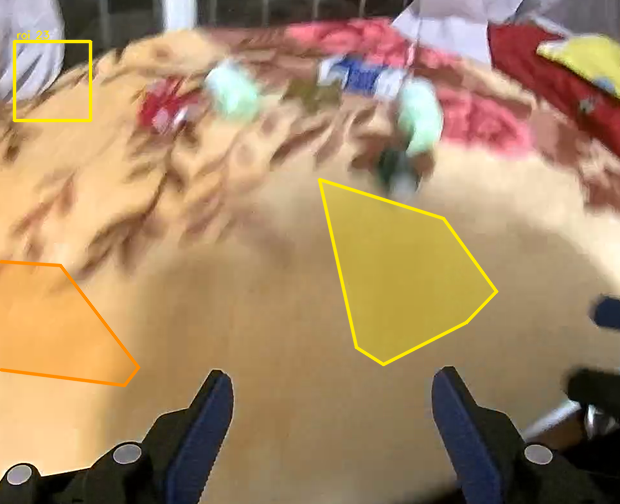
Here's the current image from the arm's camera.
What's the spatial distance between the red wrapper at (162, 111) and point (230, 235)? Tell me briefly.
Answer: About 0.179 m apart.
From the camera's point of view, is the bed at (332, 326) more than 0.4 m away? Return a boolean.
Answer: false
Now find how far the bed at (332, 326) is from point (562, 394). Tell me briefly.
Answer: 0.148 m
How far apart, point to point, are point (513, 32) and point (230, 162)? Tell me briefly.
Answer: It comes to 0.633 m.
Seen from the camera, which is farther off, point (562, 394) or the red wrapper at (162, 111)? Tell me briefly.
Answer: The red wrapper at (162, 111) sits farther back.
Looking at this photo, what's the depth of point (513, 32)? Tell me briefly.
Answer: Approximately 0.608 m.
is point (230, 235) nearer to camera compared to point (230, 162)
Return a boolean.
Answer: true
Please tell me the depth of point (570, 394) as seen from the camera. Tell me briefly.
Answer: Roughly 0.130 m.
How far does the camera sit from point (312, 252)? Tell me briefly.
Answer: Somewhere near 0.256 m.
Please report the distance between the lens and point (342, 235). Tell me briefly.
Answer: About 0.280 m from the camera.
